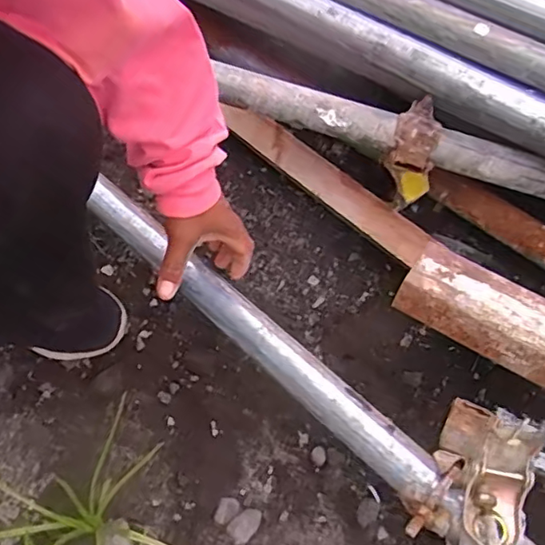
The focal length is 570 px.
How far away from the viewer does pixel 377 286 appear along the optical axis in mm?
787

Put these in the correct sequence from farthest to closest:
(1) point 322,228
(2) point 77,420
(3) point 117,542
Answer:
(1) point 322,228 → (2) point 77,420 → (3) point 117,542

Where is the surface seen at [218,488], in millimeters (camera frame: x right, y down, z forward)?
(-63, 253, 685)

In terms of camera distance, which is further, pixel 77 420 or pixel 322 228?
pixel 322 228

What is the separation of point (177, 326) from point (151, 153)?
0.341m

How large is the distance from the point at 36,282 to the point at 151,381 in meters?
0.260

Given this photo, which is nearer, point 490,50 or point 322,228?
point 490,50

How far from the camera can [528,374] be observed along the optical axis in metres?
0.563

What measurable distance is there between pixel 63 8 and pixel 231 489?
21.46 inches

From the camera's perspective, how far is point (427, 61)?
2.116ft

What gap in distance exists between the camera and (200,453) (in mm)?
706

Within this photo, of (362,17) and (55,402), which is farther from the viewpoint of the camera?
(55,402)

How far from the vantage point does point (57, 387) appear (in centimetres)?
75.5

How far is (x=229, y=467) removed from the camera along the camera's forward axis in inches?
27.33

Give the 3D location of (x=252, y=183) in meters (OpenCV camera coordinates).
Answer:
(-0.030, -0.136, 0.857)

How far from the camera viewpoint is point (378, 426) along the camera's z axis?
1.865ft

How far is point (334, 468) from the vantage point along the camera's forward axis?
2.278ft

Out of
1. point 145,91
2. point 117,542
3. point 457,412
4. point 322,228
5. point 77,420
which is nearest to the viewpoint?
point 145,91

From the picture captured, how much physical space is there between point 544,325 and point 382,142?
28.0 centimetres

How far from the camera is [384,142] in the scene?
0.685m

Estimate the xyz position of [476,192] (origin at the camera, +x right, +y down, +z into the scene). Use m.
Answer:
(0.268, -0.106, 0.735)

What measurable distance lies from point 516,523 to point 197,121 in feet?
1.465

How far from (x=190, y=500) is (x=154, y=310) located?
25.0 centimetres
